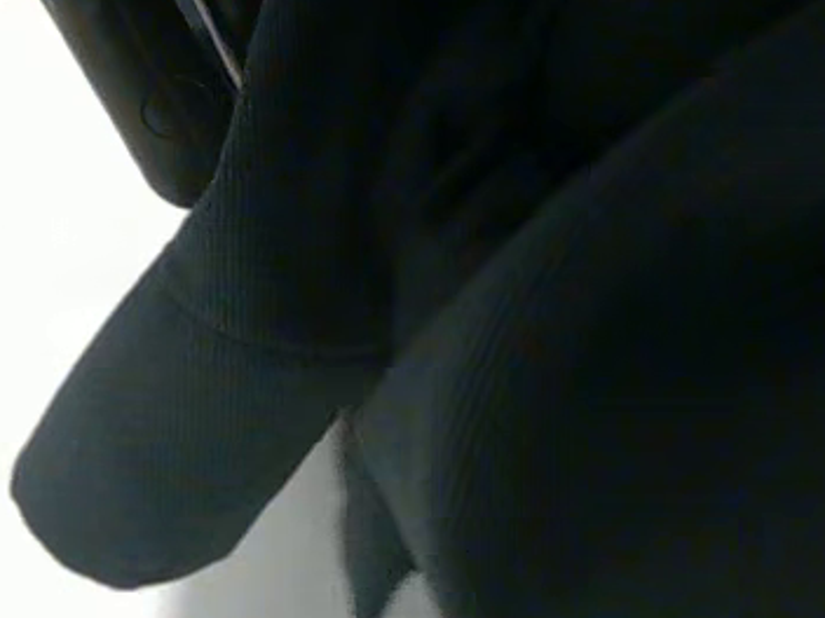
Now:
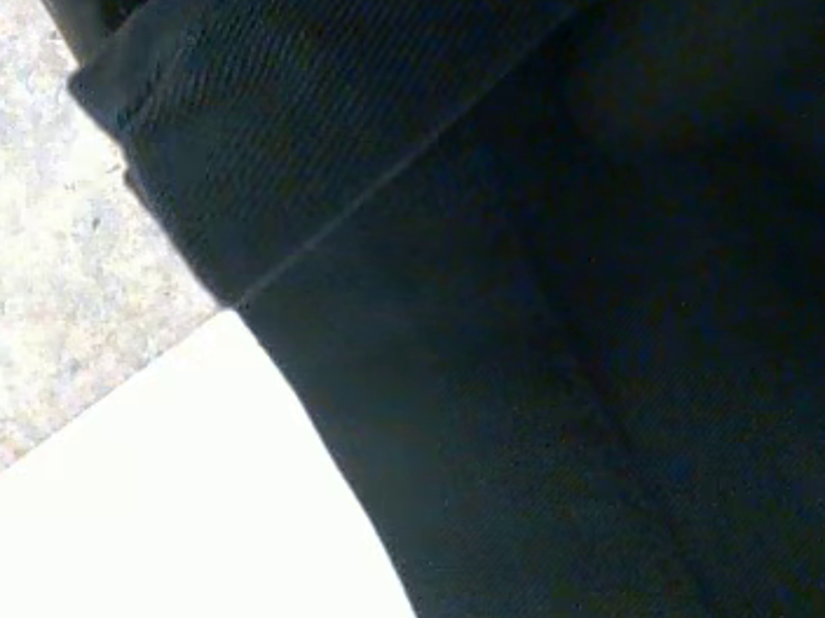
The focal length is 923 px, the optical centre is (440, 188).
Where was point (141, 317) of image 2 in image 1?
out of view
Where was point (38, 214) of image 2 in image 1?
out of view
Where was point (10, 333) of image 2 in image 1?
out of view
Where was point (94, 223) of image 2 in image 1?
out of view
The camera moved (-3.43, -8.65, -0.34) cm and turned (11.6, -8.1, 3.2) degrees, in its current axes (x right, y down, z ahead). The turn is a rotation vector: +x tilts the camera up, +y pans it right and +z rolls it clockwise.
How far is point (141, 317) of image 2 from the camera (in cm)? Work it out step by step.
Match in image 1: out of view, so can't triangulate
Depth ~ 61.3 cm
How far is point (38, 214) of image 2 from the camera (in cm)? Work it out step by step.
Match in image 1: out of view, so can't triangulate
Depth ~ 57.9 cm
